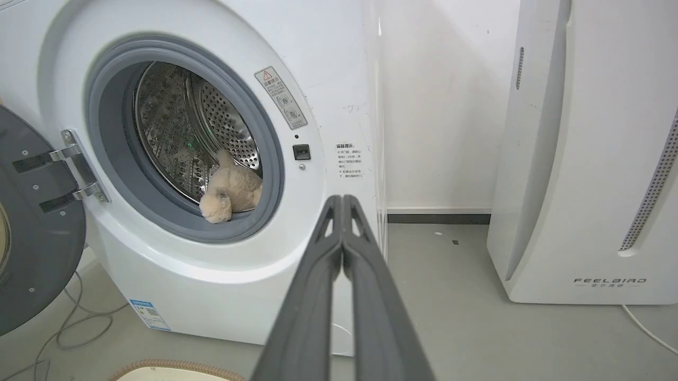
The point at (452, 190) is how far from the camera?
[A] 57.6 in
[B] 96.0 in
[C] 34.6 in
[C] 34.6 in

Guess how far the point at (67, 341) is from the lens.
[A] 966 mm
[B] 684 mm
[B] 684 mm

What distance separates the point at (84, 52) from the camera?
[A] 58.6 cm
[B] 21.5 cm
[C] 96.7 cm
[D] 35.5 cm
[D] 35.5 cm

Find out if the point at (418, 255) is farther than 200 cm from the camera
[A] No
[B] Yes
[A] No

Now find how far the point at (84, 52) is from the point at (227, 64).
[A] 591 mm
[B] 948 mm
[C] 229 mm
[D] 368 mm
[C] 229 mm

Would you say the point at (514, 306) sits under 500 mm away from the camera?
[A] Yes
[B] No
[B] No

